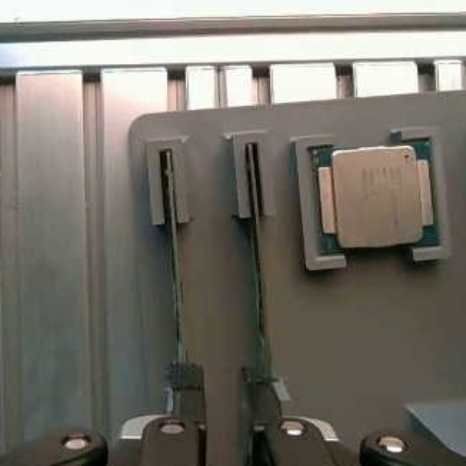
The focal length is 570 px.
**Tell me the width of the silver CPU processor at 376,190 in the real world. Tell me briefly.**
roughly 38 mm

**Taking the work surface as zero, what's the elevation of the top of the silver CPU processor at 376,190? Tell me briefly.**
Its top is 23 mm up.

